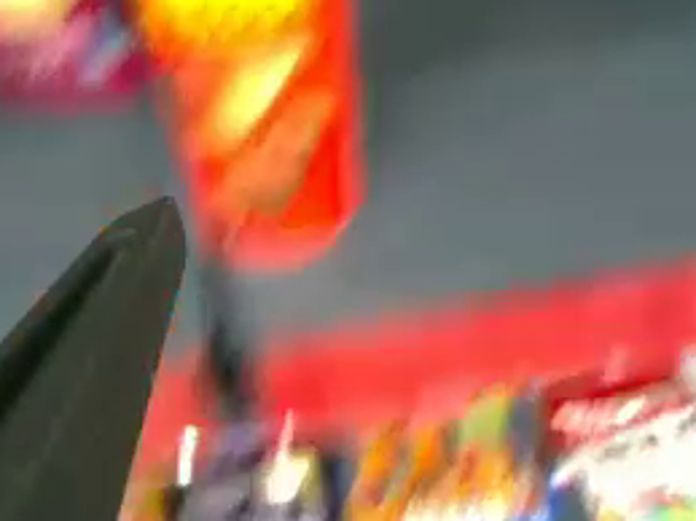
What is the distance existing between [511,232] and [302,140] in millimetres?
95

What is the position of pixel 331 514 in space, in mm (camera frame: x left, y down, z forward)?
(11, 195, 687)

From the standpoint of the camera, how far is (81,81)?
0.432 m

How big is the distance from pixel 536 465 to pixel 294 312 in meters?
0.425

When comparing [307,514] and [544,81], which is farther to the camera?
[307,514]

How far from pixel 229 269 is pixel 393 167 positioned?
8.6cm

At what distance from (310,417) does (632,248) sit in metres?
0.143

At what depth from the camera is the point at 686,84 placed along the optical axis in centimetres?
41.6

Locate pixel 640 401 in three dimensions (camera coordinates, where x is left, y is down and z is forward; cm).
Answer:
(-24.4, 11.8, 71.6)

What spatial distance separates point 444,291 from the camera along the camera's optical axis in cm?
33.7

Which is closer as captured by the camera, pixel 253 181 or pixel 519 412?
pixel 253 181

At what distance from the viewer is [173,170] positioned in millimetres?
395

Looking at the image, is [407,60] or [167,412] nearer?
[167,412]

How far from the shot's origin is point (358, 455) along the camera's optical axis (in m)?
0.699

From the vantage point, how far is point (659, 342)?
1.141ft

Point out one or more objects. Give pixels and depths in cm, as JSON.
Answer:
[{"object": "red can", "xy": [237, 4], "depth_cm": 27.5}]

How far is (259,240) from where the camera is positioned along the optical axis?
1.150ft

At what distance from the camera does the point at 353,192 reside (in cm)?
36.3
